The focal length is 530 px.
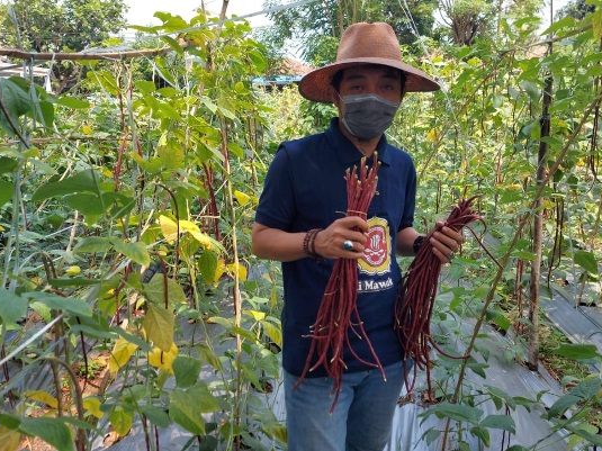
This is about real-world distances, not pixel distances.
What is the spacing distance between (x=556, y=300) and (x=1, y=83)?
12.4ft

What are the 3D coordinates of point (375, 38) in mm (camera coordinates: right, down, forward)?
(190, -478, 1357)

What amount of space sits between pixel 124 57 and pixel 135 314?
2186mm

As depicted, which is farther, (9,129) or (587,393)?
(587,393)

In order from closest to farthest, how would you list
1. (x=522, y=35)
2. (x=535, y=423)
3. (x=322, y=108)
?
(x=522, y=35)
(x=535, y=423)
(x=322, y=108)

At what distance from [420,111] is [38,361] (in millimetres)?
4213

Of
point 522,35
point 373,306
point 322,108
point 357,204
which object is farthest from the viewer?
point 322,108

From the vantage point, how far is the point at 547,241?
3.41 metres

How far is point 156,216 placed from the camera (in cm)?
141

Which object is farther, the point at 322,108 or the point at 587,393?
the point at 322,108

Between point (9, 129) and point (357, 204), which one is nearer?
point (9, 129)

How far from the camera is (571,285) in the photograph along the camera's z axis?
3835mm

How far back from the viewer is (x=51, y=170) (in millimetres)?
753

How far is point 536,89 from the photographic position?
192cm

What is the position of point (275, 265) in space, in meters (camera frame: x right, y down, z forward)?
(-0.13, 0.21, 2.76)

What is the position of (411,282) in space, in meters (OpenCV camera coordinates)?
(0.28, 0.15, 1.36)

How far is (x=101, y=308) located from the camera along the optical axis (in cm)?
122

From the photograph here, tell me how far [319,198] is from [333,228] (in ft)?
0.85

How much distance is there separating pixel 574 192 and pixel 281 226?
1.65 meters

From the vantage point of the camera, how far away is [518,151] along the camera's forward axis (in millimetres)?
2394

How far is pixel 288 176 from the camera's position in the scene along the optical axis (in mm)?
1355

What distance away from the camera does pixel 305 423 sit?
1.35 metres

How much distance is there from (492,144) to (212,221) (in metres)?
2.62
